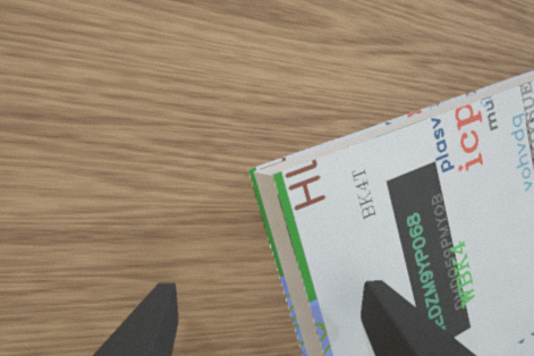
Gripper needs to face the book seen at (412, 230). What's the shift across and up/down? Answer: right: 5.6 cm and up: 1.7 cm
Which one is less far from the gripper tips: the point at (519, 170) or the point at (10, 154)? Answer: the point at (10, 154)
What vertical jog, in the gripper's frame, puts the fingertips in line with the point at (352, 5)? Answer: up: 10.2 cm
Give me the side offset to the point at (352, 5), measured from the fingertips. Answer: right: 3.8 cm
